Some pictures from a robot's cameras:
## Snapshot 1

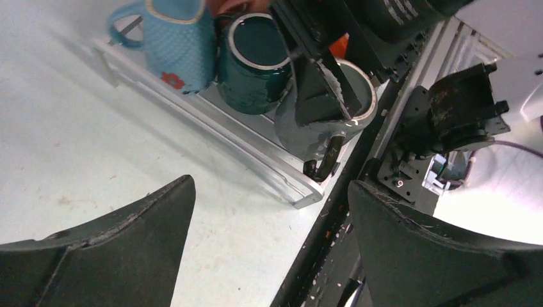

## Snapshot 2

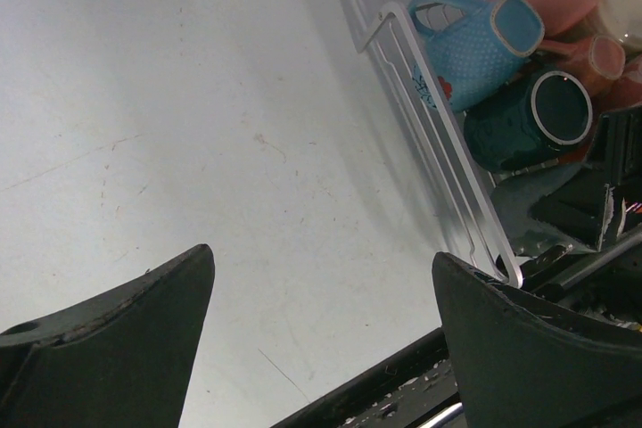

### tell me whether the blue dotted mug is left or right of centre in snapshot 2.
Right

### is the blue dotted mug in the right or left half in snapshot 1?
Left

